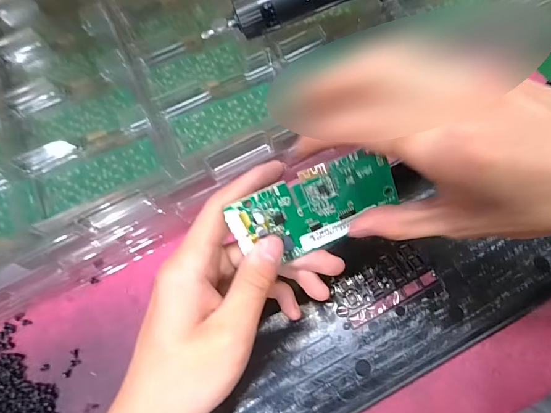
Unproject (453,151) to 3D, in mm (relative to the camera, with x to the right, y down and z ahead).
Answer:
(66, -21, 127)

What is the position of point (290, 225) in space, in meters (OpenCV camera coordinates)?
(0.009, 0.011, 0.204)

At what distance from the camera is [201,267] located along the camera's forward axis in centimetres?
18.2

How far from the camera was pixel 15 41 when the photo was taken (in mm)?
379

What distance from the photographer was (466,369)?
24.9 centimetres

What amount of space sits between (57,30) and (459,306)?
18.60 inches

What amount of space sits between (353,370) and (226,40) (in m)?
0.325

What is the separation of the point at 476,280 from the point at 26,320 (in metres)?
0.370

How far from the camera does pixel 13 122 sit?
338 millimetres

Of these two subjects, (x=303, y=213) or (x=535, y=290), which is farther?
(x=535, y=290)

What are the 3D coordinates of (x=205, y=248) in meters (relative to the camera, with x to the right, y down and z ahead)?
(-0.035, 0.022, 0.186)

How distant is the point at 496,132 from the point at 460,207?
1.50 inches

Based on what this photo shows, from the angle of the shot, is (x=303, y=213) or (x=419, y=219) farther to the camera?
(x=303, y=213)

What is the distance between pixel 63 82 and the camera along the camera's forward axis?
1.198 feet

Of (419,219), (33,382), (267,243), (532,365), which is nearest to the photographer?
(419,219)

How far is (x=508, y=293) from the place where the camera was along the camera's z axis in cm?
25.7

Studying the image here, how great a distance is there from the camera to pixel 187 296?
0.579 ft

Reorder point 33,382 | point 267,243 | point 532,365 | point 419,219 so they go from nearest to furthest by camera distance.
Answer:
1. point 419,219
2. point 267,243
3. point 532,365
4. point 33,382

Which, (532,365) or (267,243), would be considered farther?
(532,365)

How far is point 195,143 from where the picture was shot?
0.312 m

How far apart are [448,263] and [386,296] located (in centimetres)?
5.7

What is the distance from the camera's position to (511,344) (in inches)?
9.78

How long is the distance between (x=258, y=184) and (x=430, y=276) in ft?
0.541
